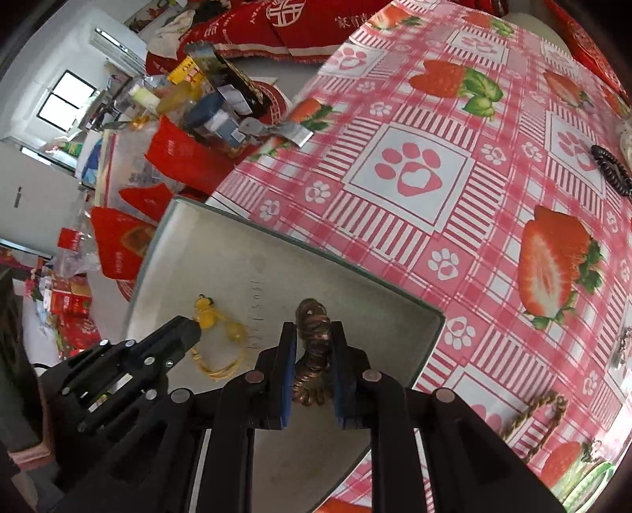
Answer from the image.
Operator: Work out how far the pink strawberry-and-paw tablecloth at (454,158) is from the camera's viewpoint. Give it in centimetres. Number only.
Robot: 13.3
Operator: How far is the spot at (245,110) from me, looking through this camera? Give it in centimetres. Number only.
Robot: 47.2
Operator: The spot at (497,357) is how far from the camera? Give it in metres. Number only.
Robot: 0.102
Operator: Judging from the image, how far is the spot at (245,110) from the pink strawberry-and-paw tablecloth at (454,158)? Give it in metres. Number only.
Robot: 0.518
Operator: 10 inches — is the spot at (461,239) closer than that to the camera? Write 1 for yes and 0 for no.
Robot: 1
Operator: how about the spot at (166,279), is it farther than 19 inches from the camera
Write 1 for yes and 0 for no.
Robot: 0
